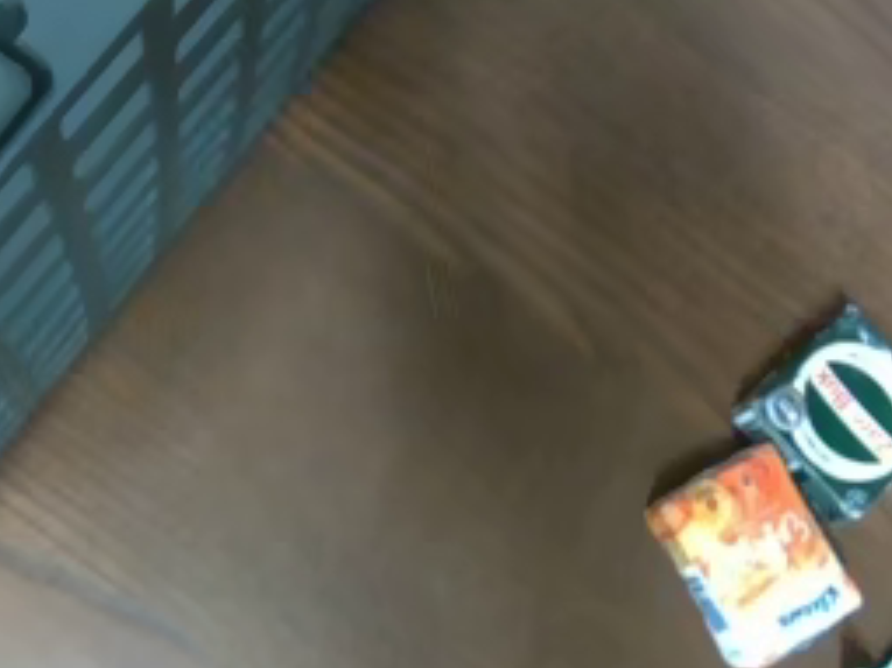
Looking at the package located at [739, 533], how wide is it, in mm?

Something like 53 millimetres.

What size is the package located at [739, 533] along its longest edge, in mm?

Maybe 76 millimetres.

